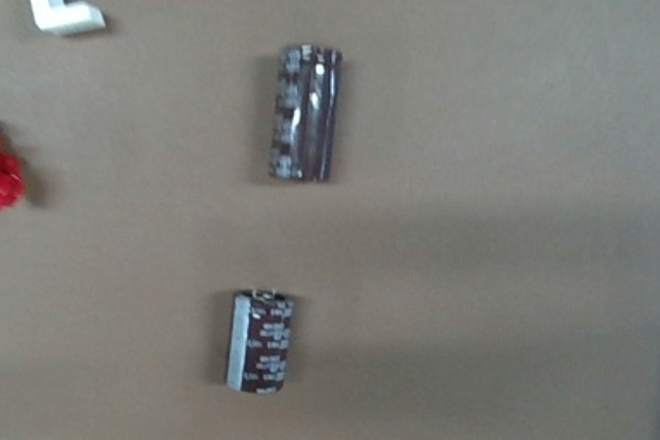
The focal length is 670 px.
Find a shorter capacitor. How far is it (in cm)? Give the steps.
Position in the image: (261, 340)
Edges: (254, 393), (265, 290)
Apparent size = √((265 - 254)² + (393 - 290)²) = 104 px
True size ≈ 5.0 cm
Distance from the camera = focal length × true size / apparent size = 670 × 5.0 / 104 = 32.2 cm
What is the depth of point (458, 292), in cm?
35.0
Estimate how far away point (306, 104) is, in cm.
30.7
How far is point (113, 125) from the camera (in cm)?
33.5
